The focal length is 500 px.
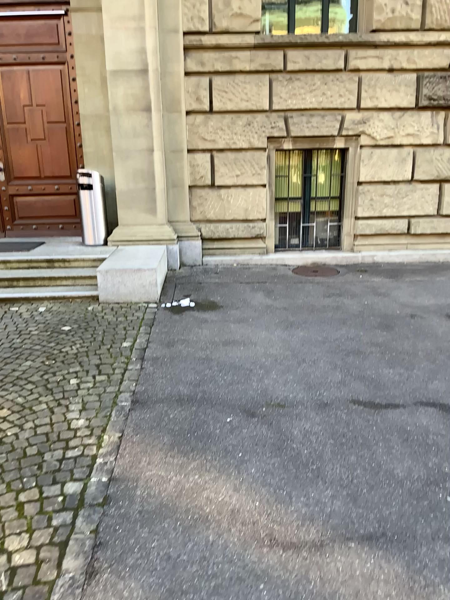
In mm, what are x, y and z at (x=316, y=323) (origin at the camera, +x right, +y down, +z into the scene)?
(881, 287, 4730)

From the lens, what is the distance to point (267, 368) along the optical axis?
388cm

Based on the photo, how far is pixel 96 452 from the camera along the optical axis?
111 inches

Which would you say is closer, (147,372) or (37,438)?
(37,438)

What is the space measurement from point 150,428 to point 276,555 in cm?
122

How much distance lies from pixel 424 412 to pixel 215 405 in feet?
4.45

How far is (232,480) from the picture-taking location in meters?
2.57

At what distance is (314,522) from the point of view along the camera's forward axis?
7.47 ft

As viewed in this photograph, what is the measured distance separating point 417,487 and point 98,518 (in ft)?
5.18

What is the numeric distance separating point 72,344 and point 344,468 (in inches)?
103

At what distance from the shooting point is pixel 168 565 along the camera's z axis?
6.61 ft

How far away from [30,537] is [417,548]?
5.55ft

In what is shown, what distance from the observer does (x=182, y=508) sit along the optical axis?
7.77 ft

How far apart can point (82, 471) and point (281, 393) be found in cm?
144

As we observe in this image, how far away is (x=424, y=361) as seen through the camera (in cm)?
397

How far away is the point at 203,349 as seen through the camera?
423cm

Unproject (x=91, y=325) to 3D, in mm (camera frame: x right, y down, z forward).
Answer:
(-1263, 308, 4723)

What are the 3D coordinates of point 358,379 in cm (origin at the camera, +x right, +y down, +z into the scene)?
(100, 64, 367)

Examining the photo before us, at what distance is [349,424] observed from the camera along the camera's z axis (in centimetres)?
309
